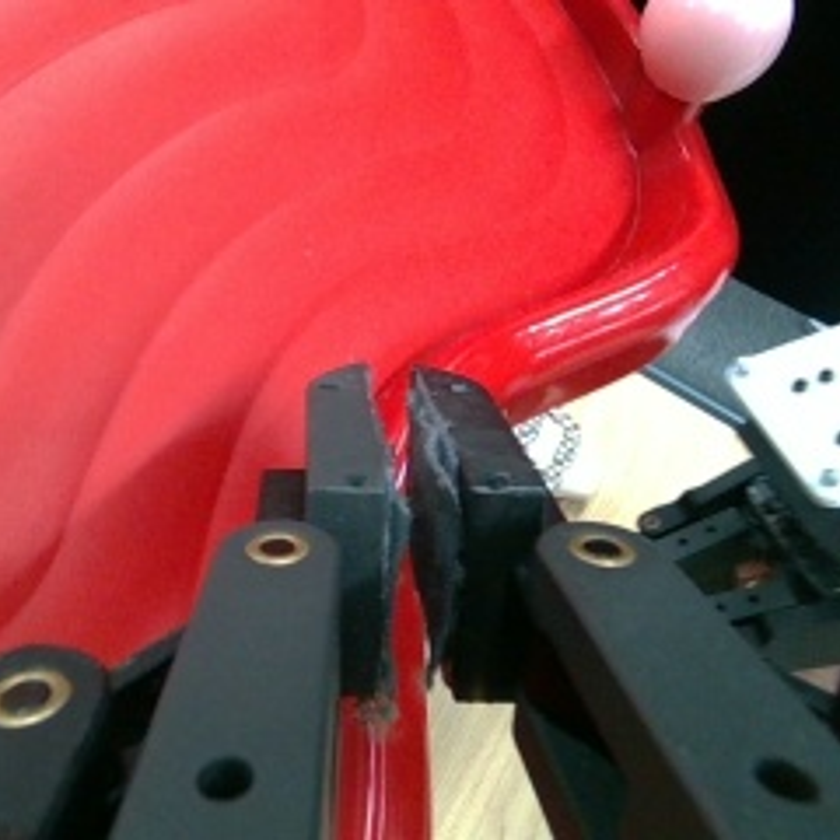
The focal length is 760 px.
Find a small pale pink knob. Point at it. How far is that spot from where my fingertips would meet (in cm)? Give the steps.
Where the fingertips would meet: at (380, 470), depth ≈ 11.4 cm
Small pale pink knob: at (708, 40), depth ≈ 15.9 cm
Forward = object depth - fingertip depth = 15.9 - 11.4 = 4.5 cm
Right of the fingertips ≈ 7.3 cm
Down from the fingertips ≈ -8.7 cm
Total distance = sqrt(forward^2 + right^2 + down^2) = sqrt(4.5^2 + 7.3^2 + (-8.7)^2) = 12.2 cm
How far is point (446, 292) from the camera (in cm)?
14.0
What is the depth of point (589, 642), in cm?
6.1
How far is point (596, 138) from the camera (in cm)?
17.3
